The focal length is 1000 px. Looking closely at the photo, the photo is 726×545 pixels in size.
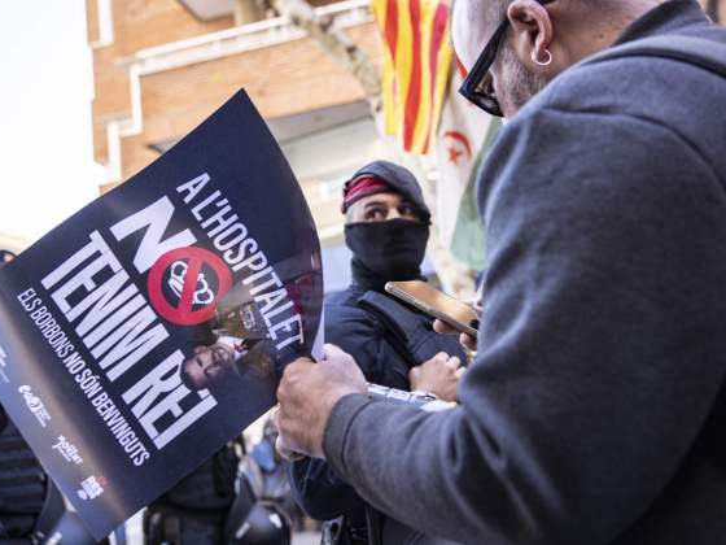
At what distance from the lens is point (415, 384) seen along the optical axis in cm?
249

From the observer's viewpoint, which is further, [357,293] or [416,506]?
[357,293]

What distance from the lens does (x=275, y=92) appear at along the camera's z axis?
1860 cm

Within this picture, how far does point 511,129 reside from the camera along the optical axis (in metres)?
1.12

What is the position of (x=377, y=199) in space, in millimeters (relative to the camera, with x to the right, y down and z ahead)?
(47, -231, 3161)

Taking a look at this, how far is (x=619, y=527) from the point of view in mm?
1040

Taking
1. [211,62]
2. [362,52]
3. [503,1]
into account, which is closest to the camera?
[503,1]

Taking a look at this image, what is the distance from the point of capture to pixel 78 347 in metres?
1.64

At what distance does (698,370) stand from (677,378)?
0.09 feet

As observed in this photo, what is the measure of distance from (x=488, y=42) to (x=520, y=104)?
0.10m

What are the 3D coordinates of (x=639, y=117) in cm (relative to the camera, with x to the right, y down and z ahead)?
(29, -16, 105)

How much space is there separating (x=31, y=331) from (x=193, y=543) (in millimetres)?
4004

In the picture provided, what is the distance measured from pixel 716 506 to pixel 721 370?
0.51 ft

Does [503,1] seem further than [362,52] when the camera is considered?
No

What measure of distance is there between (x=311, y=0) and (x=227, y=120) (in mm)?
22260

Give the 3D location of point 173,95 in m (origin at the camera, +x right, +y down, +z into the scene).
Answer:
(-3.69, -3.44, 19.44)

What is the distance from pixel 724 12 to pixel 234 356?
11.3ft

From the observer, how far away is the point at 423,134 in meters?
7.27

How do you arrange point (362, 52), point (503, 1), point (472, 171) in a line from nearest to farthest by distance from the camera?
point (503, 1) → point (472, 171) → point (362, 52)

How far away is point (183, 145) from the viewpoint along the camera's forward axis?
5.00 feet

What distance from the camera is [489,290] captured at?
1118 mm

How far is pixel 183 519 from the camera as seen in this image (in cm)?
547

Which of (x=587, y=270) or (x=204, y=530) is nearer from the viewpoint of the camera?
(x=587, y=270)
